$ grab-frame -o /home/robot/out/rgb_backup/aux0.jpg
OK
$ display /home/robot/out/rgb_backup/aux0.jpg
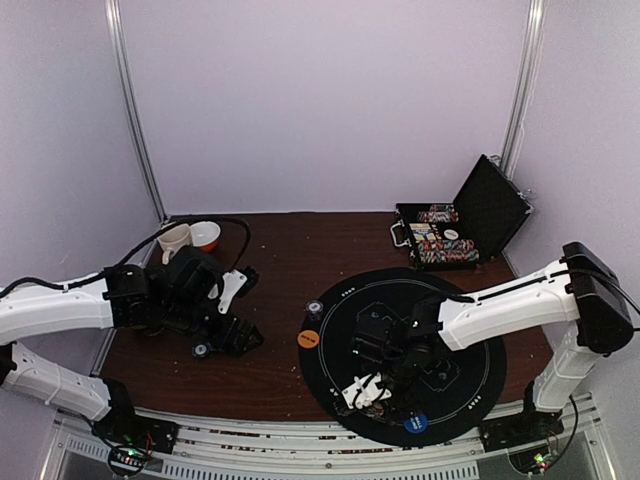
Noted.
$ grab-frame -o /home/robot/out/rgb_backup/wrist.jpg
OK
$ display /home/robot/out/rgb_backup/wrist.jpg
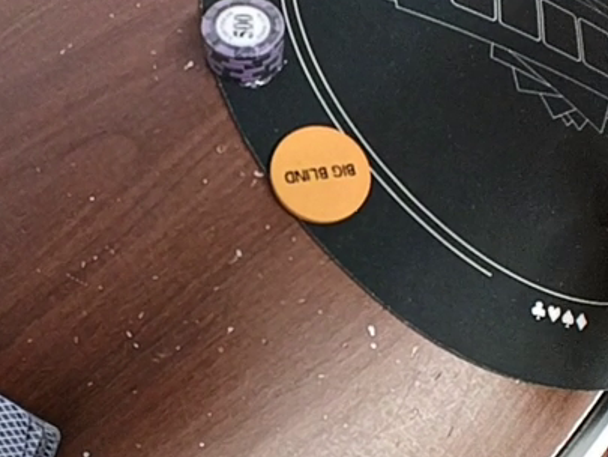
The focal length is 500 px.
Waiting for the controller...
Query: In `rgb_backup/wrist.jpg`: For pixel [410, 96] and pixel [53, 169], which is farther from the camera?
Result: The more distant is pixel [410, 96].
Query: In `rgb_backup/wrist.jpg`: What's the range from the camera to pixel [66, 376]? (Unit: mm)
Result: I'd estimate 198 millimeters.
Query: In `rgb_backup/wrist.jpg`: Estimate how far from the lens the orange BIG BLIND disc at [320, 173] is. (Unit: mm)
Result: 239 millimeters, roughly.
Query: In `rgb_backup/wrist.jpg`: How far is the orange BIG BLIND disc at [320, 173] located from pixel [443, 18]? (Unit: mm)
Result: 140 millimeters or so.
